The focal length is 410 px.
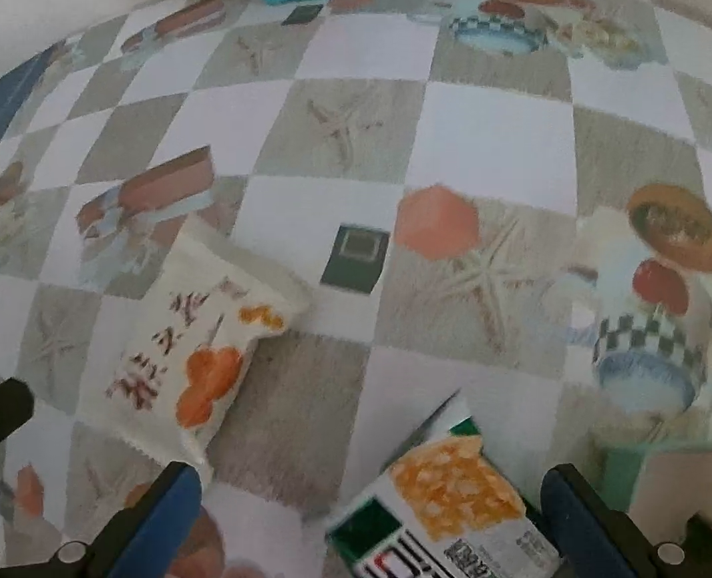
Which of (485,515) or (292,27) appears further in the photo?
(292,27)

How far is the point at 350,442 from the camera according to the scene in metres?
0.127

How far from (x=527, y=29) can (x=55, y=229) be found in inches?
11.09

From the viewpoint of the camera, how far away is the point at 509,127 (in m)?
0.153

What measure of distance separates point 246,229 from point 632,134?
0.561 feet

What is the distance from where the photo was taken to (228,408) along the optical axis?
13.2 cm

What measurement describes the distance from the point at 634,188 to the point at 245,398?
17.1 centimetres

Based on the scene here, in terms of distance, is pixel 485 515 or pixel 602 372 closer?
pixel 485 515

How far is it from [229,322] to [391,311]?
54mm

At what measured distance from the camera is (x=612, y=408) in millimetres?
113

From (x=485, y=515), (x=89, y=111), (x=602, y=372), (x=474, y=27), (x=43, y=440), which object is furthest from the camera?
(x=89, y=111)

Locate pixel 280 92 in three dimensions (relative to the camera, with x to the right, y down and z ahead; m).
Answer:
(-0.037, -0.097, 0.183)

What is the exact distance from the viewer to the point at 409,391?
0.128 metres

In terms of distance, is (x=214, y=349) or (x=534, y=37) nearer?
(x=214, y=349)

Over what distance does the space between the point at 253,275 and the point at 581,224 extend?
11.9cm

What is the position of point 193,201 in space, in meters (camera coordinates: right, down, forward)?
(-0.072, -0.041, 0.171)

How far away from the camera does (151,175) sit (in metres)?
0.184

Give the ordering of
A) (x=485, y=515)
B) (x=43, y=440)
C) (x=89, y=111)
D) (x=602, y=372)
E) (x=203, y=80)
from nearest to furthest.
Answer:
(x=485, y=515)
(x=602, y=372)
(x=43, y=440)
(x=203, y=80)
(x=89, y=111)

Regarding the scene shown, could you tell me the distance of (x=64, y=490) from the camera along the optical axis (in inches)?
5.61

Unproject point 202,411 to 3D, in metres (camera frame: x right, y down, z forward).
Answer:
(-0.050, 0.038, 0.121)

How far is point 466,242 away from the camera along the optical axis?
0.460 ft

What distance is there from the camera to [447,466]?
0.310ft
